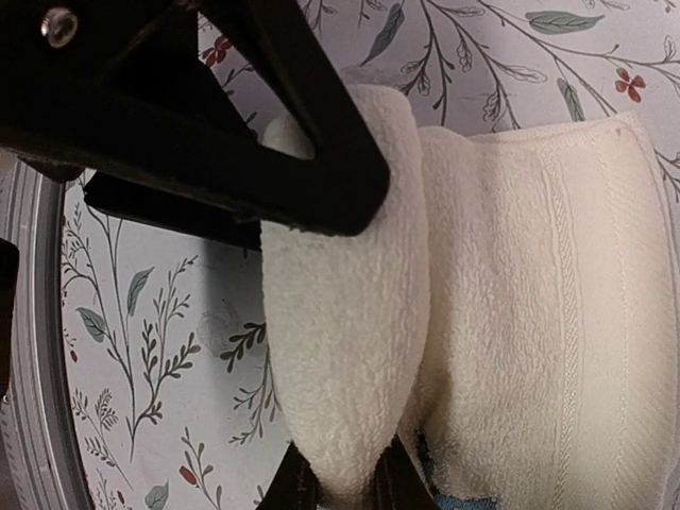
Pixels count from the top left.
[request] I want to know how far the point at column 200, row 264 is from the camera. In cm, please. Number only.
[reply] 14.2
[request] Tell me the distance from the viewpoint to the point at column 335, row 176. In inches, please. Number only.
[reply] 2.5
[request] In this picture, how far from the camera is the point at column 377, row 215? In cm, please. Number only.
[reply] 7.0
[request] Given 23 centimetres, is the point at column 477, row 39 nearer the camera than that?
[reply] yes
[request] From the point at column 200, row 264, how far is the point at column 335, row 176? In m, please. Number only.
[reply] 0.099
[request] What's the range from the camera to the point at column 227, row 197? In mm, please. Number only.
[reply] 54
